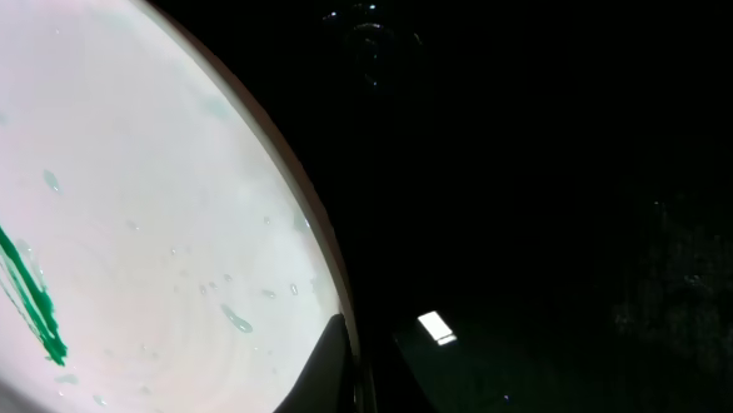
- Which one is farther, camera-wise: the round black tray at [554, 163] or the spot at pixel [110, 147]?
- The spot at pixel [110, 147]
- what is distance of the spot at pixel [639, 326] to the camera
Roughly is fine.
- 89 millimetres
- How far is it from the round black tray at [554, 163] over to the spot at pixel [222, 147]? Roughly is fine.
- 72 millimetres
